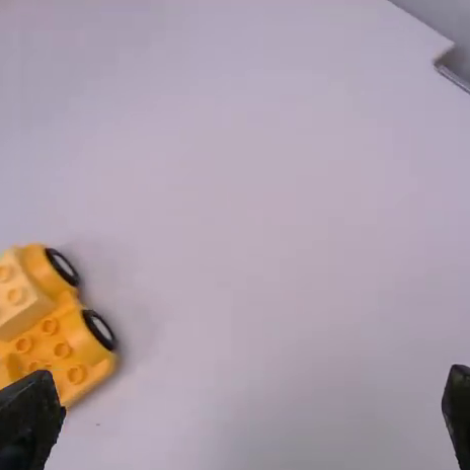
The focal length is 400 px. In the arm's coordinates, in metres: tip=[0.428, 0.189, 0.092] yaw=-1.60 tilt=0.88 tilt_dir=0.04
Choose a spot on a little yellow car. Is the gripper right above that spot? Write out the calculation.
Little yellow car: pixel (66, 353)
Spot straight below the gripper: (271, 409)
Offset right in the picture ≈ -0.106 m
Offset up in the picture ≈ 0.027 m
Picture right, in the arm's axes = (cos(yaw), sin(yaw)) = (cos(-1.60), sin(-1.60)) = (-0.029, -1.000)
Picture up, in the arm's axes = (-sin(yaw), cos(yaw)) = (1.000, -0.029)
Move = offset right × picture right + offset up × picture up = -0.106 × (-0.029, -1.000) + 0.027 × (1.000, -0.029) = (0.030, 0.105) m
New position = tip + move = (0.428, 0.189) + (0.030, 0.105) = (0.458, 0.294) m
Distance to move = √(0.030² + 0.105²) = 0.109 m
Lined up (within 0.02 m)? 0.109 ≥ 0.02, so no
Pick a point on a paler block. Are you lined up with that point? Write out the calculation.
Paler block: pixel (7, 294)
Spot straight below the gripper: (271, 409)
Offset right in the picture ≈ -0.134 m
Offset up in the picture ≈ 0.054 m
Picture right, in the arm's axes = (cos(yaw), sin(yaw)) = (cos(-1.60), sin(-1.60)) = (-0.029, -1.000)
Picture up, in the arm's axes = (-sin(yaw), cos(yaw)) = (1.000, -0.029)
Move = offset right × picture right + offset up × picture up = -0.134 × (-0.029, -1.000) + 0.054 × (1.000, -0.029) = (0.058, 0.132) m
New position = tip + move = (0.428, 0.189) + (0.058, 0.132) = (0.486, 0.321) m
Distance to move = √(0.058² + 0.132²) = 0.144 m
Lined up (within 0.02 m)? 0.144 ≥ 0.02, so no
